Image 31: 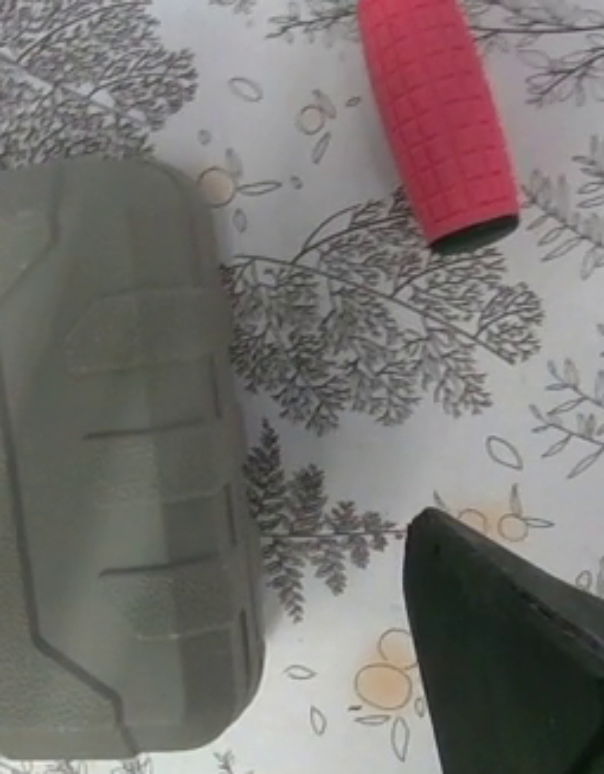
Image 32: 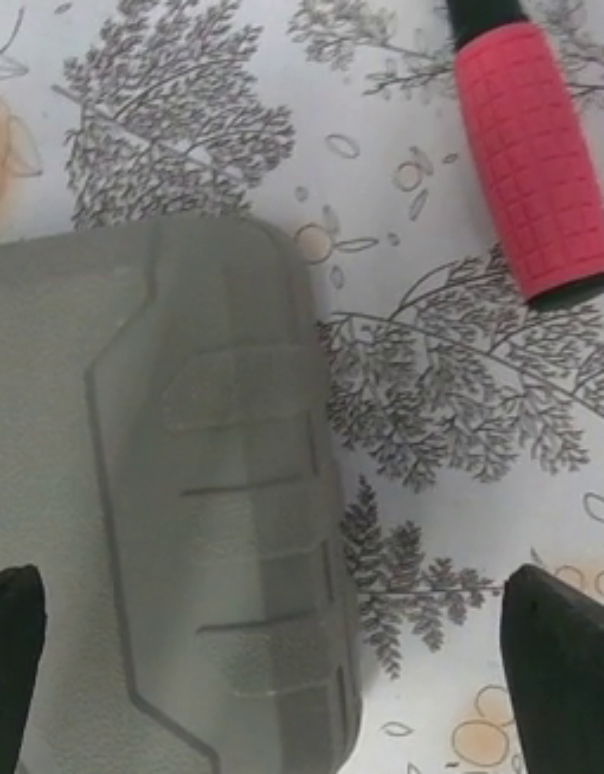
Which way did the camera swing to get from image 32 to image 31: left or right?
Right.
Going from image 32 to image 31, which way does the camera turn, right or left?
Right.
